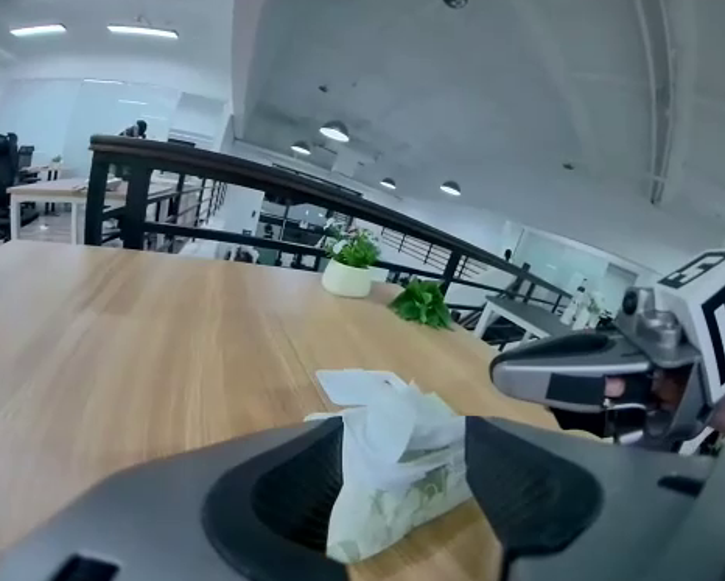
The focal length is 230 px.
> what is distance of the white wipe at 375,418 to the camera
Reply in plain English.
The white wipe at 375,418 sits 154mm from the camera.
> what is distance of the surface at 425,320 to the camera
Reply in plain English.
The surface at 425,320 sits 564mm from the camera.
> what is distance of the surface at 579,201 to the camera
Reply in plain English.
The surface at 579,201 sits 3651mm from the camera.
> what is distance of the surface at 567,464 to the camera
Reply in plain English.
The surface at 567,464 sits 37mm from the camera.
